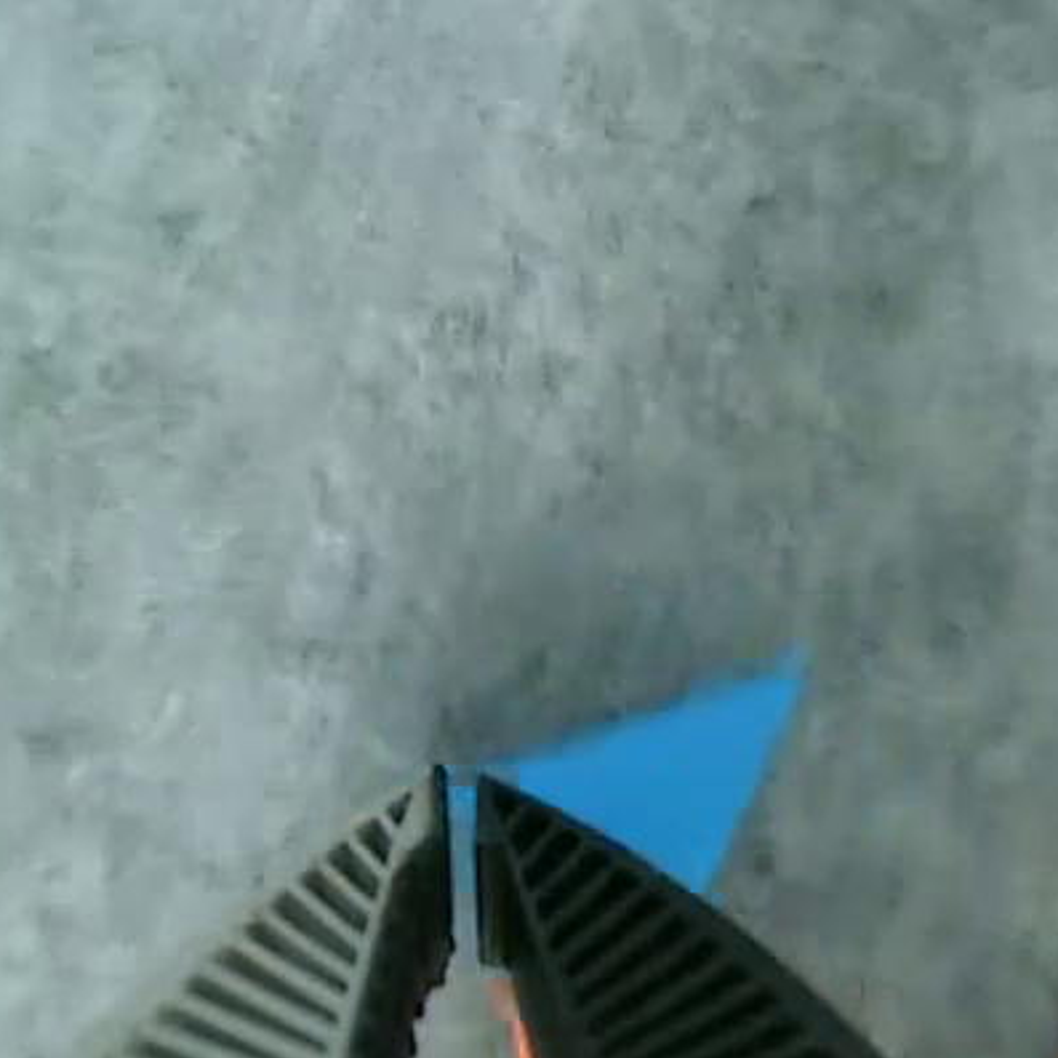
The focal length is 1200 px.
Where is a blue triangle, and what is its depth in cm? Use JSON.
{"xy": [667, 776], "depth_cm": 13.4}
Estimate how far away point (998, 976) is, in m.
0.15
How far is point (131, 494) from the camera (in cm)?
13.1
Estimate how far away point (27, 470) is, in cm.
13.0
